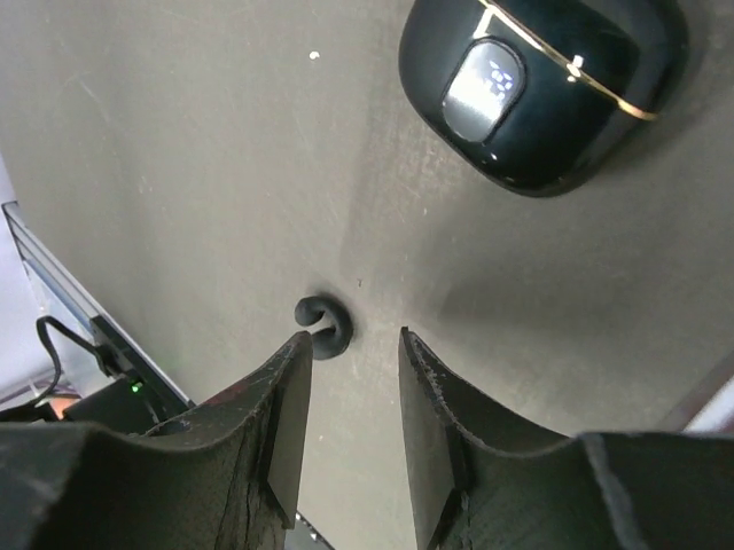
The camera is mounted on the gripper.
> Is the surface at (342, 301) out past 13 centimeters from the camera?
yes
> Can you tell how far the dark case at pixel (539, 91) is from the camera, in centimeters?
Estimated at 8.1 centimeters.
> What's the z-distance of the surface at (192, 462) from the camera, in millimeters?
Looks like 44 millimeters.
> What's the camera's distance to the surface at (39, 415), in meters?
0.336 meters or so.
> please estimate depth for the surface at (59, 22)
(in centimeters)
The surface at (59, 22) sits about 24.1 centimeters away.
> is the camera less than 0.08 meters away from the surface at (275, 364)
no
